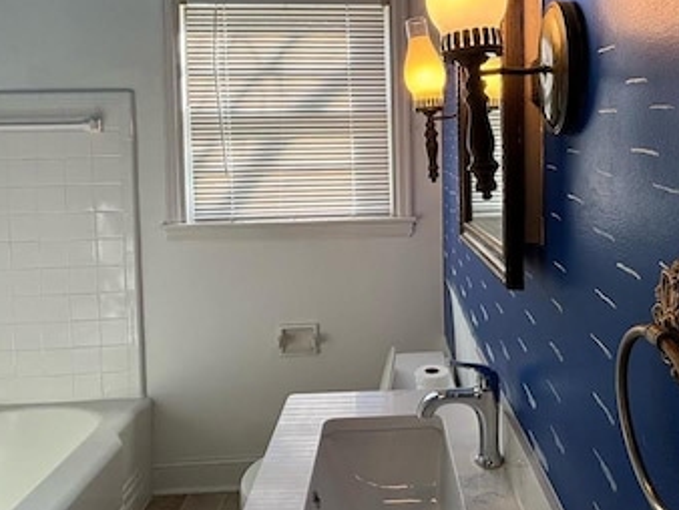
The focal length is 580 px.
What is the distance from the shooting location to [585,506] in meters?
0.78

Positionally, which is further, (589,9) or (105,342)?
(105,342)

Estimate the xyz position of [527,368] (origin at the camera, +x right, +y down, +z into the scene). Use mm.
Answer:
(346, 204, 1059)

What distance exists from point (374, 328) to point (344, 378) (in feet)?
0.81

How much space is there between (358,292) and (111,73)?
1.32 metres

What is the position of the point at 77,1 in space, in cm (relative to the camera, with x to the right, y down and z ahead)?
(-102, -101, 235)

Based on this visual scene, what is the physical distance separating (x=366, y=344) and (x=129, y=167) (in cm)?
119

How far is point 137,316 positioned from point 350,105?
1208mm

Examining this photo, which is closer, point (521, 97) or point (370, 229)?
point (521, 97)

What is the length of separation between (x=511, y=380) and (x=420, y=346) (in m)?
1.29

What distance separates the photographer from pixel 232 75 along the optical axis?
238cm

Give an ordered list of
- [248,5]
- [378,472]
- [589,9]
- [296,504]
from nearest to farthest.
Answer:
[589,9] → [296,504] → [378,472] → [248,5]

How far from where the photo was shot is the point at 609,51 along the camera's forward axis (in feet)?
1.92

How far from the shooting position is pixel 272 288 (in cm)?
251

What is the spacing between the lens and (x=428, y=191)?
239 cm

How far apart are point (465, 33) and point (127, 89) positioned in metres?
1.95

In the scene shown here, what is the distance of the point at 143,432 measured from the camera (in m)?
2.56

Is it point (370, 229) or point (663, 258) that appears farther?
point (370, 229)

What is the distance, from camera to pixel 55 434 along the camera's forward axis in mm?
2521

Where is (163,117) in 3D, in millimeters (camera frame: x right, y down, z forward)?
(-690, -562, 2402)

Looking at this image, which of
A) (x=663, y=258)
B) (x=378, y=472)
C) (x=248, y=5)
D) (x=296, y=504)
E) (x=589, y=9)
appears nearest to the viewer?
(x=663, y=258)

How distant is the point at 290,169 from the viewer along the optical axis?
95.9 inches

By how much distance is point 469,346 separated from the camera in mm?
1789
